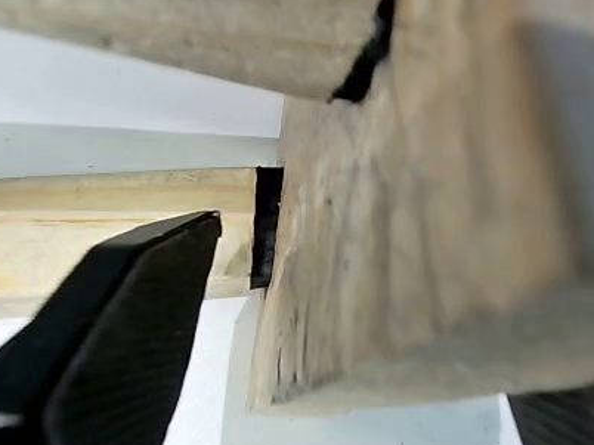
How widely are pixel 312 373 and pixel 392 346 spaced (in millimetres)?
25

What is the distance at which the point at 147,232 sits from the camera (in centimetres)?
8.2

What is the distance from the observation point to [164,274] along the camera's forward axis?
8.0 cm

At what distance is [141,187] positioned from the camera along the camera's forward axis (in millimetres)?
147

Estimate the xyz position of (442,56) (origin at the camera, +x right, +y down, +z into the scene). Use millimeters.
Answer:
(13, -14, 37)

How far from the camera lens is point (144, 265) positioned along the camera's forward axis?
0.074 m

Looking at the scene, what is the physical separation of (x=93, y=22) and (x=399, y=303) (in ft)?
0.138

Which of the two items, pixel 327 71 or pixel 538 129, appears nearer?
pixel 538 129

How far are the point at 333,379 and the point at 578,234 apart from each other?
0.045 metres

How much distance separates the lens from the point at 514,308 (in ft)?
0.095

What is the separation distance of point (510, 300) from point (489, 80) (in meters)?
0.016

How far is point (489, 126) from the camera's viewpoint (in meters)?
0.031

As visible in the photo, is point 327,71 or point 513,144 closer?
point 513,144

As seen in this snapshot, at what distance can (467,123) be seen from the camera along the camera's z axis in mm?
33

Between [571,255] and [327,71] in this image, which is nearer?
[571,255]

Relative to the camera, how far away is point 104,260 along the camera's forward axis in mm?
72

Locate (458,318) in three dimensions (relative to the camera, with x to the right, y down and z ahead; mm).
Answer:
(13, 8, 35)

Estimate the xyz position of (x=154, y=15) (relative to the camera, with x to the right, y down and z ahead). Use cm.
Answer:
(-1.4, -2.1, 4.6)

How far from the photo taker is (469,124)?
0.033 metres

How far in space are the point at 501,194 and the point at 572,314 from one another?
1.1 centimetres
